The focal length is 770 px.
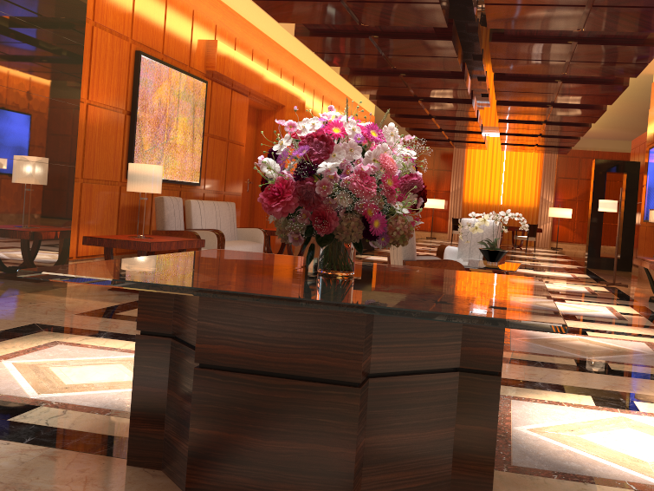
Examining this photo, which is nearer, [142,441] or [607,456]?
[142,441]

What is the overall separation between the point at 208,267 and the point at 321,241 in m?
0.43

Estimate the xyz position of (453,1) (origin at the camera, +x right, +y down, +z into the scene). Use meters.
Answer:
(1.88, -3.63, 11.25)

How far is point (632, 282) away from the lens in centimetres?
1402

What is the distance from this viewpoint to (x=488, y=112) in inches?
907

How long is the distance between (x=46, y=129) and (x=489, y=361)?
5699mm

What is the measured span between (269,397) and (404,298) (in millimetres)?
497

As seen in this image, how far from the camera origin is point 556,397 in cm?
442

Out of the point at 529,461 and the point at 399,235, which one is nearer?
the point at 399,235

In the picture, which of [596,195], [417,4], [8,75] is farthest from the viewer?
[596,195]

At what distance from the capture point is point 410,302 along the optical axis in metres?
2.22

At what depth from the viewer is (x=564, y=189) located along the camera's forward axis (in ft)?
93.5

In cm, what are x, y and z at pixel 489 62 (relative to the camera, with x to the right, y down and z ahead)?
(333, -375, 1549)

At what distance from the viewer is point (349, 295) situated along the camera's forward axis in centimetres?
228

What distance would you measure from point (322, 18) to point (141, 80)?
91.5 inches

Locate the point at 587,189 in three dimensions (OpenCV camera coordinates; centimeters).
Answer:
(973, -208, 2830)

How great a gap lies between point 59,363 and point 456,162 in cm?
2591

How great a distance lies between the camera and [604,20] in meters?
8.37

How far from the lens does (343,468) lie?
2269 millimetres

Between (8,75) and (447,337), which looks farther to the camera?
(8,75)

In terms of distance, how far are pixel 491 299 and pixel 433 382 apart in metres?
0.34

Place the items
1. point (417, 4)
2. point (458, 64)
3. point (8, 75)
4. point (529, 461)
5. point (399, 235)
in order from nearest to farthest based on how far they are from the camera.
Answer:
1. point (399, 235)
2. point (529, 461)
3. point (8, 75)
4. point (417, 4)
5. point (458, 64)

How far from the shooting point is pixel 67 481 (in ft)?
8.82
